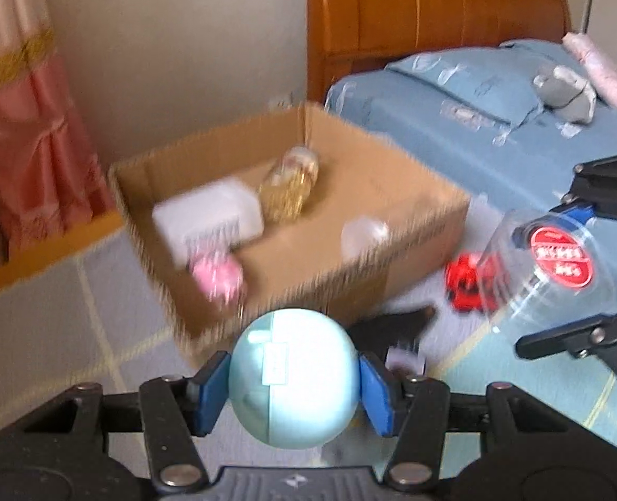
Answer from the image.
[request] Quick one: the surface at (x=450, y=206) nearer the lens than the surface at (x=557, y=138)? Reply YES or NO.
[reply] YES.
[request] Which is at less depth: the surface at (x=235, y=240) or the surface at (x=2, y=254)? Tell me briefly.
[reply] The surface at (x=235, y=240), I think.
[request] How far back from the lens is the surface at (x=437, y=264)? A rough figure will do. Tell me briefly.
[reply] The camera is 0.33 meters from the surface at (x=437, y=264).
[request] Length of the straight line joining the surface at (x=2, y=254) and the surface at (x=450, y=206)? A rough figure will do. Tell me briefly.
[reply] My estimate is 0.78 meters.
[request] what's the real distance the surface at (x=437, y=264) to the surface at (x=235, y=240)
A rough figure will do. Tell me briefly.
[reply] My estimate is 0.18 meters.
